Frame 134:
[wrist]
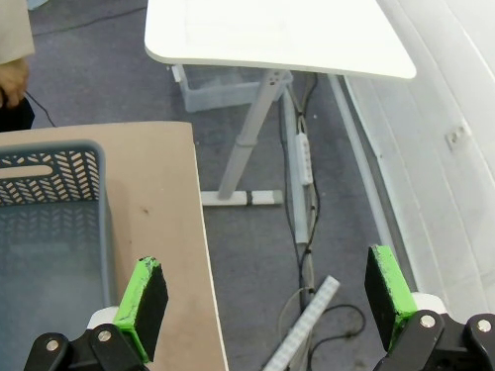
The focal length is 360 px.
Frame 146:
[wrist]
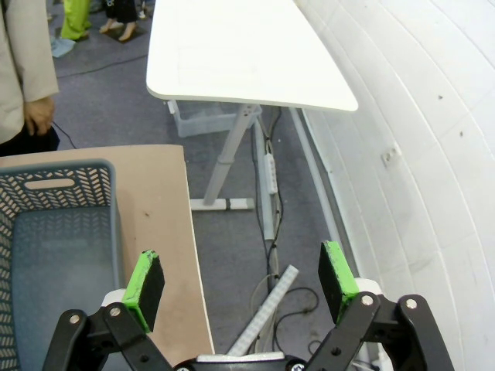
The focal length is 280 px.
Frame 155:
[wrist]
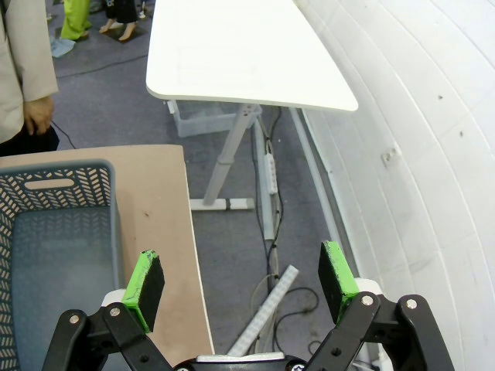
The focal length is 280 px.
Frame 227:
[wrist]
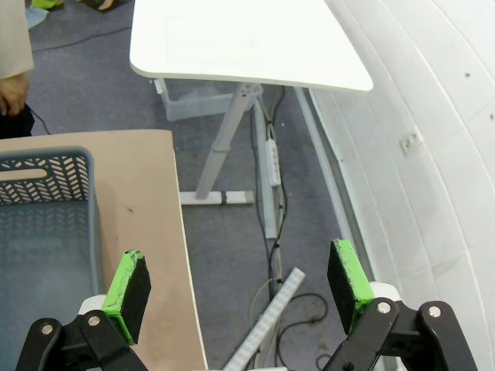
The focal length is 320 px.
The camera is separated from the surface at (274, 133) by 6 ft.
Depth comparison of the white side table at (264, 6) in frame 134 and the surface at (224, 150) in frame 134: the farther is the surface at (224, 150) in frame 134.
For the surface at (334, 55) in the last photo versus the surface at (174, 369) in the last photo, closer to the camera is the surface at (174, 369) in the last photo.
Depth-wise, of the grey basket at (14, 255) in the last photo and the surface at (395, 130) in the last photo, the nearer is the grey basket at (14, 255) in the last photo.
